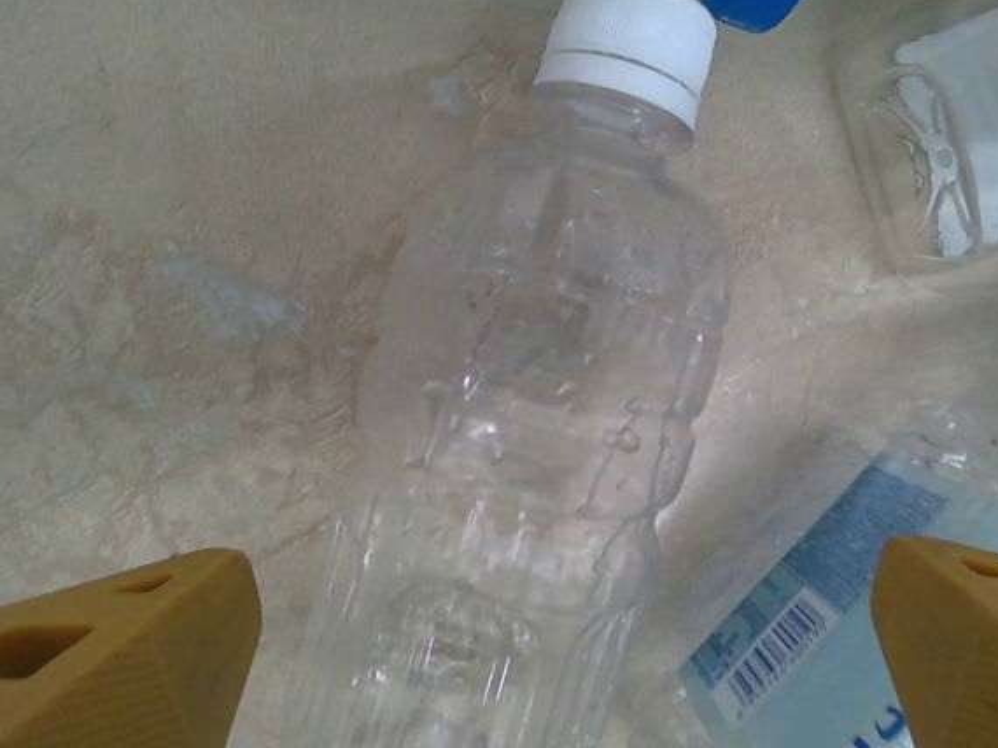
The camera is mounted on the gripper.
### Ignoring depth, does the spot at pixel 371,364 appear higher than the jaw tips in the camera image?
Yes.

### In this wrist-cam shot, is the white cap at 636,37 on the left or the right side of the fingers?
Right.

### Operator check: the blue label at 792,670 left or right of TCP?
Right.

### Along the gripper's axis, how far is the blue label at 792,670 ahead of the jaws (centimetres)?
Roughly 2.8cm.

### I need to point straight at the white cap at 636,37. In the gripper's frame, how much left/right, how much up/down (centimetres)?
1.3cm right, 6.5cm up.

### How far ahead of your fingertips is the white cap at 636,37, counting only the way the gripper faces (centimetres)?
Roughly 5.6cm.

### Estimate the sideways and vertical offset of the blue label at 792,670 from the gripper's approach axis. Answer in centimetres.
5.0cm right, 5.8cm down.

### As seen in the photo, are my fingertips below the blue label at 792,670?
No.

